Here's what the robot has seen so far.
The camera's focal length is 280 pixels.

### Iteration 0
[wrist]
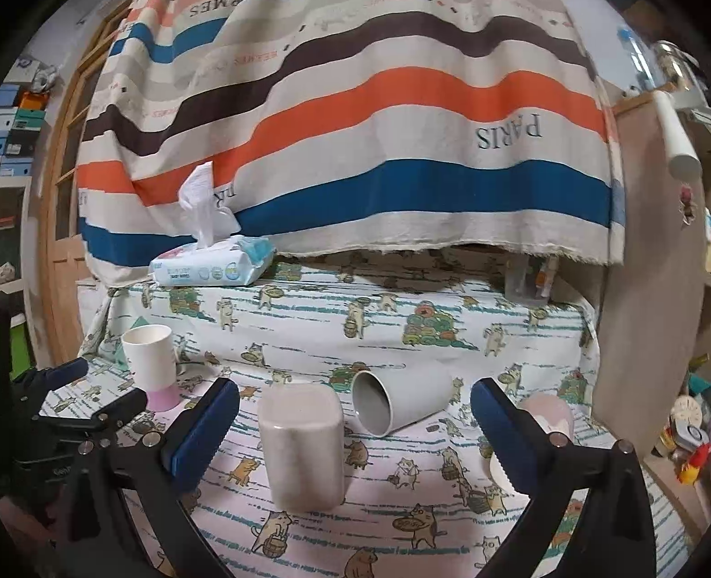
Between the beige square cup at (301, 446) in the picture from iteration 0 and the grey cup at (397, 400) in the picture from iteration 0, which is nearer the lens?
the beige square cup
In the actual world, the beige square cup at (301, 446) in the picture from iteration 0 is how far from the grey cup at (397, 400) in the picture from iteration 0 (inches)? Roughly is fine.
approximately 5 inches

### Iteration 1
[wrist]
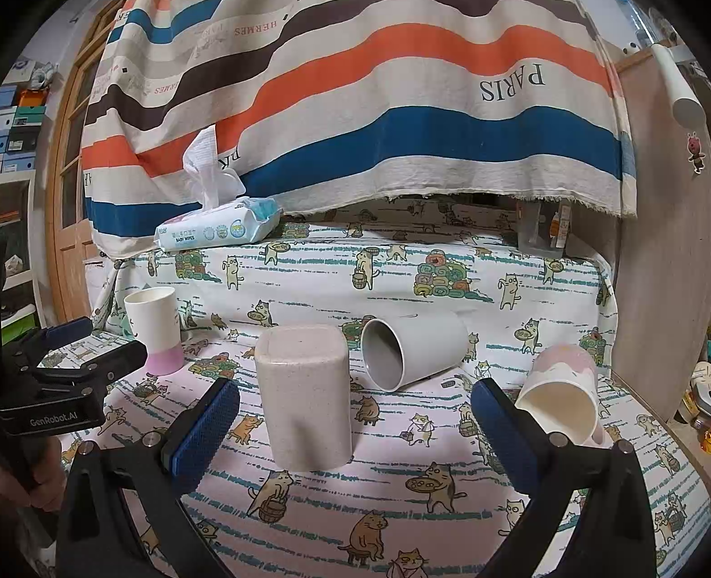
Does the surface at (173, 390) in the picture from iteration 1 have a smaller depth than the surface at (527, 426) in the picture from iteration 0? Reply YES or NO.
NO
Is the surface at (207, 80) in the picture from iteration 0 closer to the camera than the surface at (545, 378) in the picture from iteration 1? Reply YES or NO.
NO
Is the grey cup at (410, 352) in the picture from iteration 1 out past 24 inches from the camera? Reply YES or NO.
NO
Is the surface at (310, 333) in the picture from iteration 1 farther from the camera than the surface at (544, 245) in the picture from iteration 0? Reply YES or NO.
NO
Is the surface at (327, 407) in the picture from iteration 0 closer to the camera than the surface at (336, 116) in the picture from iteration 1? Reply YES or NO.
YES
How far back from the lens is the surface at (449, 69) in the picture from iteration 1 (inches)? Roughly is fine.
approximately 10 inches
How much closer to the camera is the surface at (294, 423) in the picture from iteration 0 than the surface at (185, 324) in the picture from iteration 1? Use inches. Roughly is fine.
10 inches
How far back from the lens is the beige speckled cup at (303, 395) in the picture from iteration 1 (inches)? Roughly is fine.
approximately 7 inches
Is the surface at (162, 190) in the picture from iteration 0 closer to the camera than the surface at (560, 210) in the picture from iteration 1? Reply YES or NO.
NO
